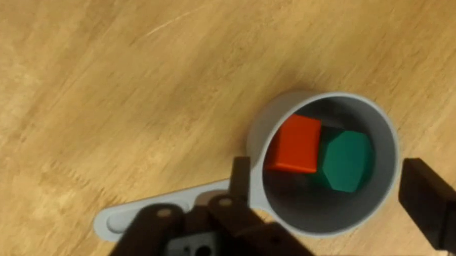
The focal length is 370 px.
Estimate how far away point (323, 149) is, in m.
0.224
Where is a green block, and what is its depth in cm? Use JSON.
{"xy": [347, 154], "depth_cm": 22.6}
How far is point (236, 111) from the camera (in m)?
0.247
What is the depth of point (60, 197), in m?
0.230
